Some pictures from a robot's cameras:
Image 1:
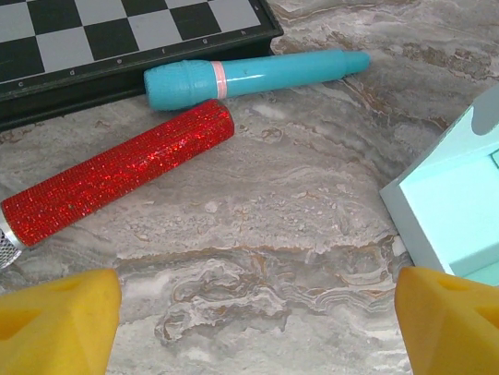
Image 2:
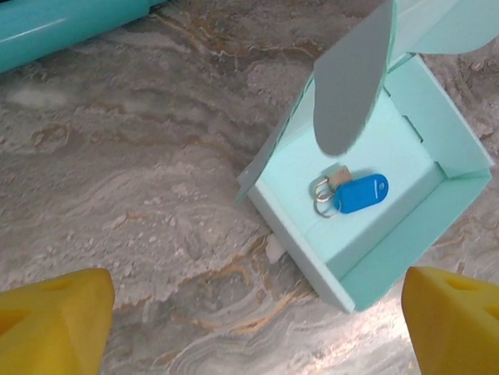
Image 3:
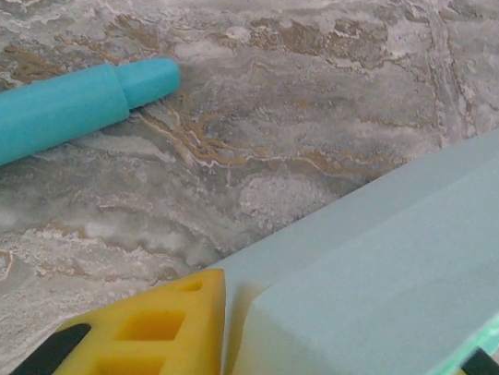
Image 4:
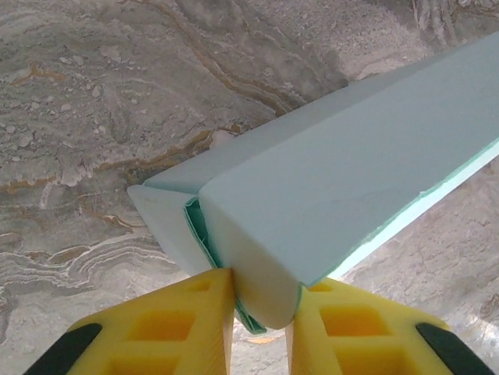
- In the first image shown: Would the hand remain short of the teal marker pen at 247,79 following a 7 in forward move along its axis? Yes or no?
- Yes
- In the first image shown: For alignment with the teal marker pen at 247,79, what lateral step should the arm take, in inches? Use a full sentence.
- To line the gripper up with the teal marker pen at 247,79, it needs to move 0.3 in to the left.
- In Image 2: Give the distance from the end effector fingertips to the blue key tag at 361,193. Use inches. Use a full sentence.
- The gap from the gripper tips to the blue key tag at 361,193 is around 7.2 in.
